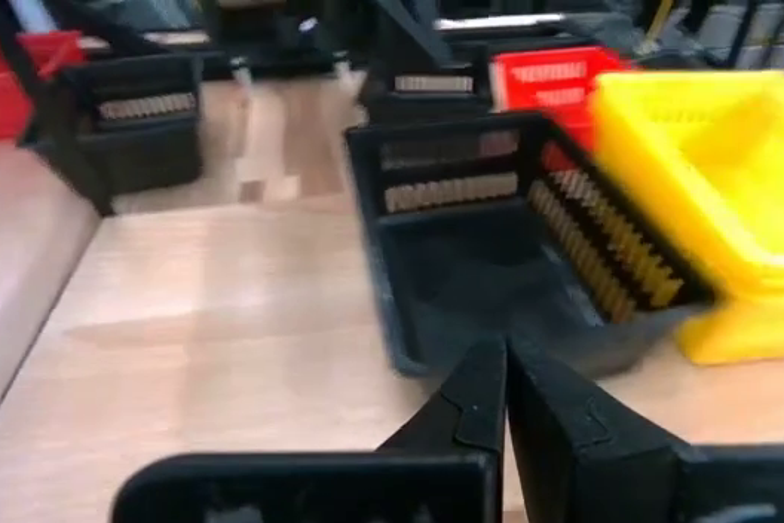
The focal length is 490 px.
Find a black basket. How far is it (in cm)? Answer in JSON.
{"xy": [510, 238], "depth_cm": 27.4}
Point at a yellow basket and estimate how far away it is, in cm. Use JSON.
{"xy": [777, 184], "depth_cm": 27.2}
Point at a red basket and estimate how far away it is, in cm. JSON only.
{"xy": [9, 110], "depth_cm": 40.5}
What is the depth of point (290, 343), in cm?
21.4
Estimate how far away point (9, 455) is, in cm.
17.1
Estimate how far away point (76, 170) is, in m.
0.257
